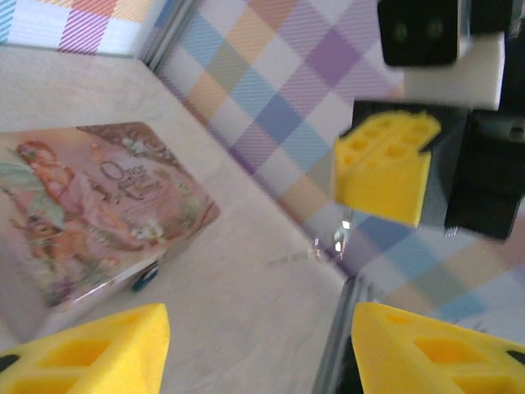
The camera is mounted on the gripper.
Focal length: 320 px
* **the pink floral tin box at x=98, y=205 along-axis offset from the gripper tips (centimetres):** 21.8
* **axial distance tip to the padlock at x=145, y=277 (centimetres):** 21.2
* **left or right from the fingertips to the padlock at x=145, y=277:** left
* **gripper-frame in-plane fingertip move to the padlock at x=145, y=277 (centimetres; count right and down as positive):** (-12.4, 16.2)
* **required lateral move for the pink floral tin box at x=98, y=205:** left
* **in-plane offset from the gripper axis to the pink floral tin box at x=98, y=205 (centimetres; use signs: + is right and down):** (-15.9, 7.5)
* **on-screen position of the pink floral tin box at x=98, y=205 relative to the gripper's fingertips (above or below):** above
